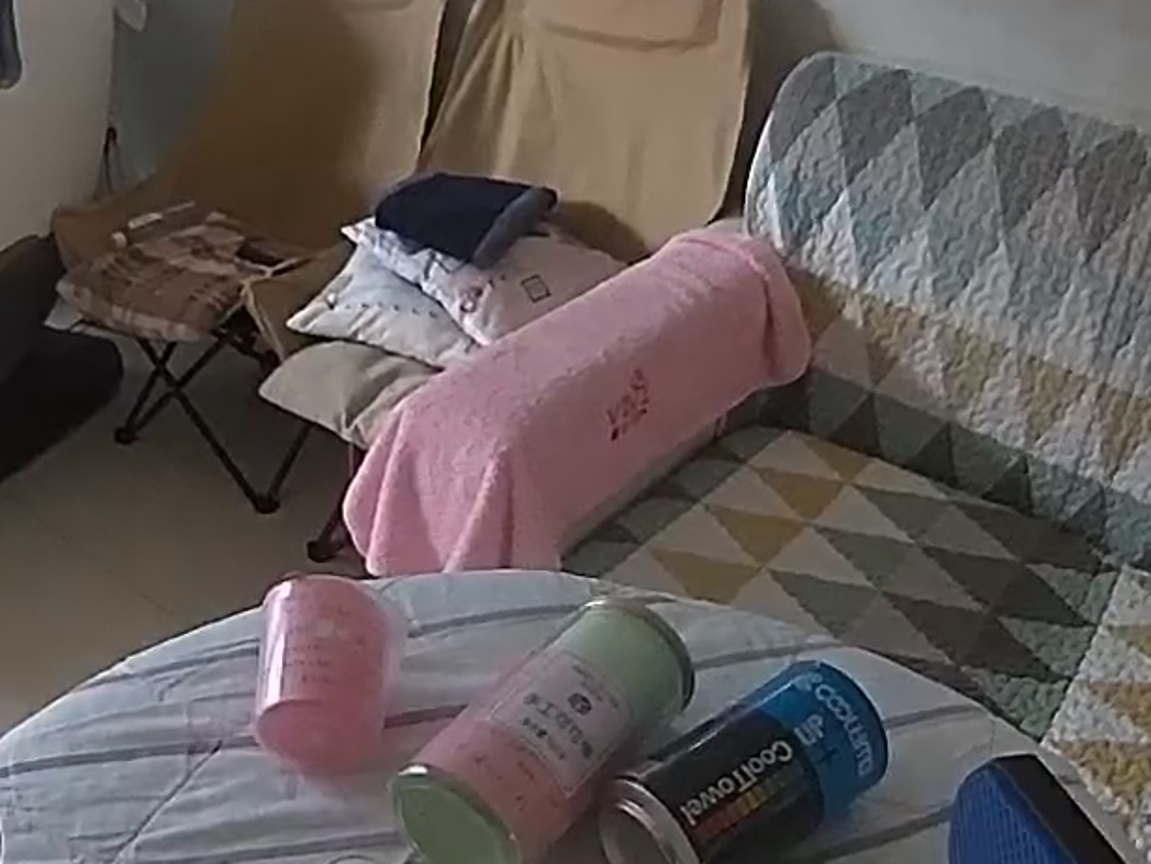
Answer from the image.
Between the claim that the pink cup located at column 320, row 717 is further left than the pink-green canister located at column 527, row 758 and the claim that the pink-green canister located at column 527, row 758 is further left than the pink cup located at column 320, row 717, which is correct, the first claim or the second claim?

The first claim.

After rotating this photo by 180 degrees, is the pink-green canister located at column 527, row 758 to the right or left of the pink cup located at column 320, row 717?

Left.

Tapping the drink can located at column 796, row 750 on its right edge sends it which way, away from the centre or toward the centre of the image?

Toward the centre.

